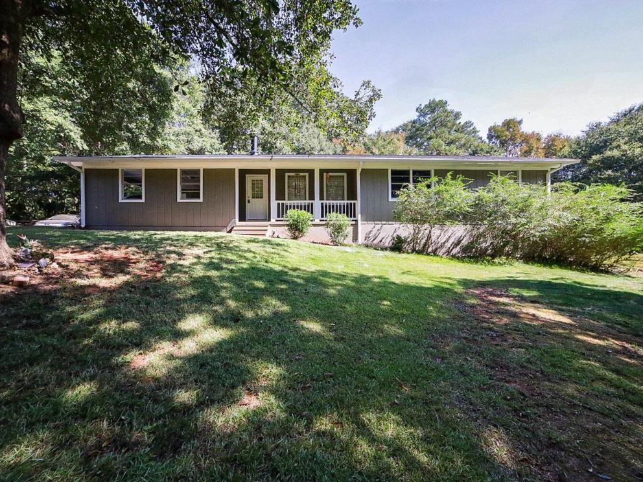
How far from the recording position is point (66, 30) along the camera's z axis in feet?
16.6

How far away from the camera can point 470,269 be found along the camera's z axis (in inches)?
312

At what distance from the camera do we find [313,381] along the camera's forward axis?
6.64 ft

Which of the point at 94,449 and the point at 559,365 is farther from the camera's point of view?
the point at 559,365

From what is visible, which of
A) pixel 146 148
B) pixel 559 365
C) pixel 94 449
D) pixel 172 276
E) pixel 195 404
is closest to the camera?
pixel 94 449

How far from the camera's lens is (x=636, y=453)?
1.61m

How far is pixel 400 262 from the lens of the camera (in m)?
7.73

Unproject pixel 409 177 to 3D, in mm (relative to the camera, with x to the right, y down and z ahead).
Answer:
(3499, -2558, 11561)

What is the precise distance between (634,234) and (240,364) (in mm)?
10942

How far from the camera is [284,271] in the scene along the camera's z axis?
4961 millimetres

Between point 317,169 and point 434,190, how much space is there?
13.8ft

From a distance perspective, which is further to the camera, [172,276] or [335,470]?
[172,276]

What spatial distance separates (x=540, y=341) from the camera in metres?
3.09

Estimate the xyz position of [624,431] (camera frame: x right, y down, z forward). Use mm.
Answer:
(1794, 1131, 1779)

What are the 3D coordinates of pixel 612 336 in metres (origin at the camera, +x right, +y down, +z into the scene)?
(3.28, 1.09, 3.39)

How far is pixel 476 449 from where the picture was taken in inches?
59.7

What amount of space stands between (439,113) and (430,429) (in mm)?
42646

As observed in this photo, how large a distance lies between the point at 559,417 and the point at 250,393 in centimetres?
195

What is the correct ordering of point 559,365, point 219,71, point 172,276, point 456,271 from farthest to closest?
point 456,271
point 219,71
point 172,276
point 559,365

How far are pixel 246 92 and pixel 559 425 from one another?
6.29 meters

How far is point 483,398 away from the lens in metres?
1.99

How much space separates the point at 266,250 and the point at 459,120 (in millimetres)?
39901

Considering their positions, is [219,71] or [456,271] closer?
[219,71]
